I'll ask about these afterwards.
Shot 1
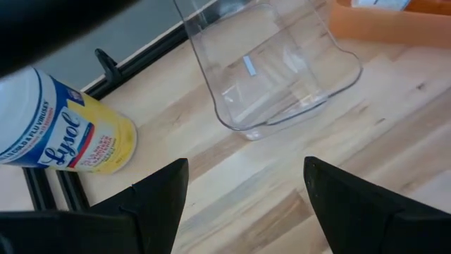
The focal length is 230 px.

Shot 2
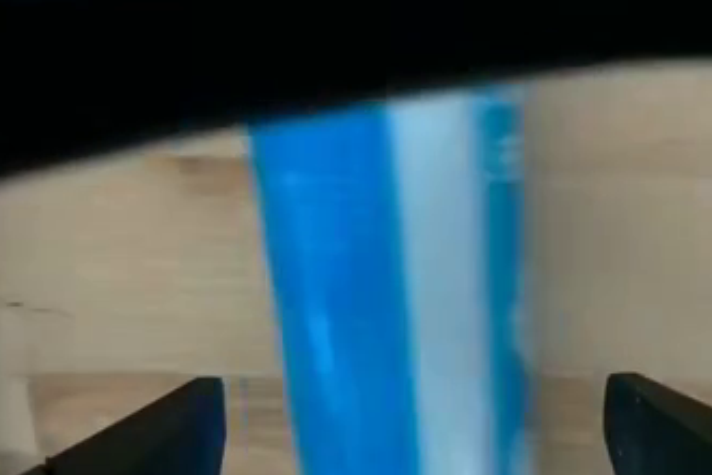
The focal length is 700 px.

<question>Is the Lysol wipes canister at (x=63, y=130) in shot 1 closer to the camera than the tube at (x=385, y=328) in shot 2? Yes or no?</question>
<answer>no</answer>
